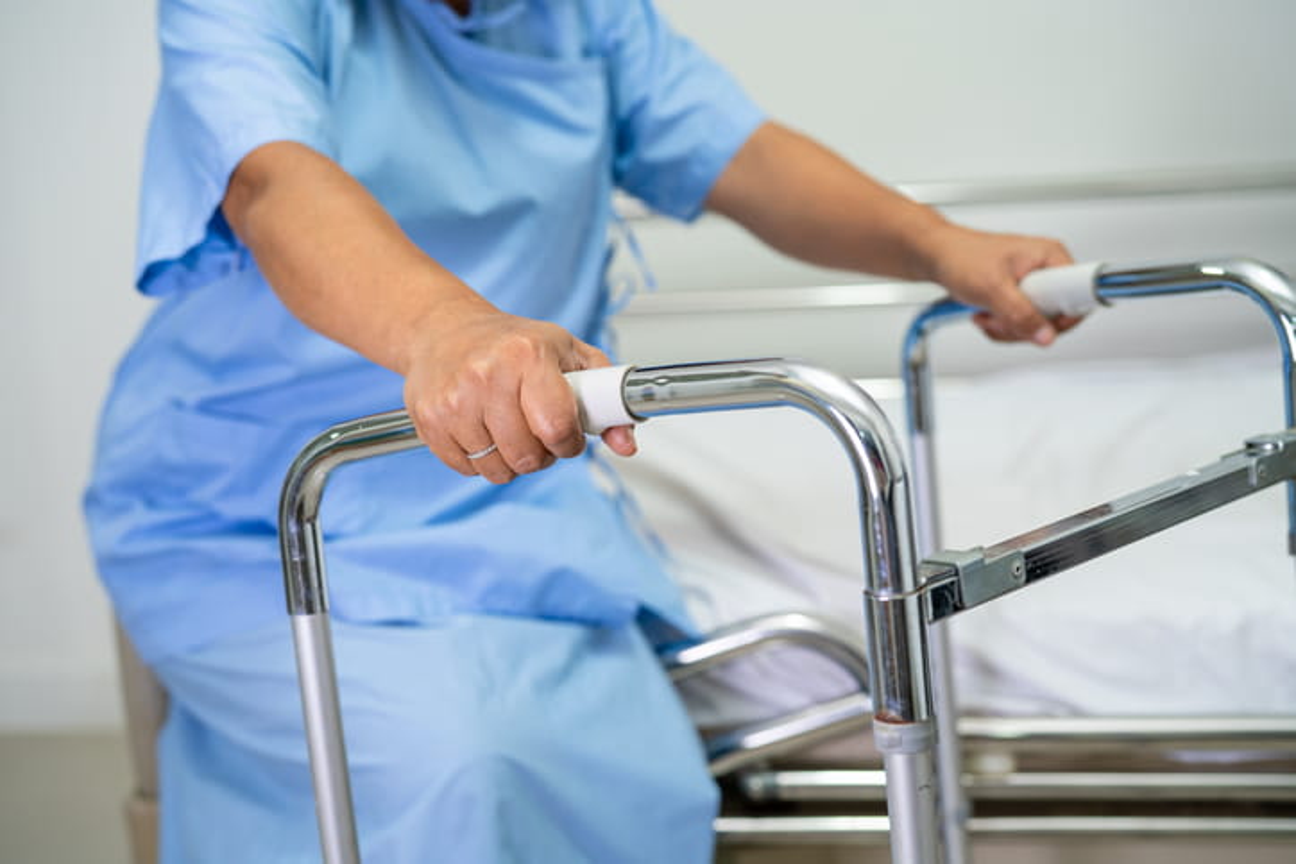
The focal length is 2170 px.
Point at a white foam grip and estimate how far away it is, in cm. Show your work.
Location: (1064, 288)
Edges: (1023, 290), (1096, 287)
Apparent size = sqrt((1096 - 1023)^2 + (290 - 287)^2) = 73 px
True size ≈ 4.5 cm
Distance from the camera = focal length * true size / apparent size = 2170 * 4.5 / 73 = 133.8 cm
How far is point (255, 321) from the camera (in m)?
1.41
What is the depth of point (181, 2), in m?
1.27
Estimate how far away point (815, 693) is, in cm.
147.3
